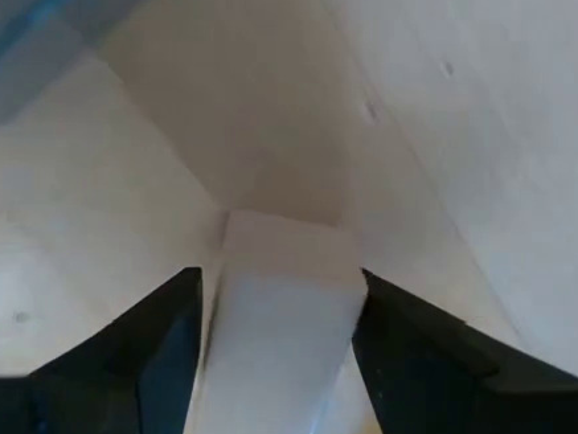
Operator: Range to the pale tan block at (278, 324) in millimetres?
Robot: From the look of it, the pale tan block at (278, 324) is 89 mm from the camera.
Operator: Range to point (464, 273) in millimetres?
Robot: From the look of it, point (464, 273) is 121 mm from the camera.
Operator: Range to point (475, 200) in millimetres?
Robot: From the look of it, point (475, 200) is 113 mm from the camera.
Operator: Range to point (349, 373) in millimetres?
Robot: From the look of it, point (349, 373) is 134 mm from the camera.
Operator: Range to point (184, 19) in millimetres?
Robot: From the look of it, point (184, 19) is 92 mm from the camera.
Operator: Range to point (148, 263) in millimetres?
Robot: From the look of it, point (148, 263) is 116 mm from the camera.
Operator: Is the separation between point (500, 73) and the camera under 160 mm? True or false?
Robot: true
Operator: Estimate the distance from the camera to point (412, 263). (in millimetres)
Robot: Point (412, 263) lies at roughly 119 mm from the camera.
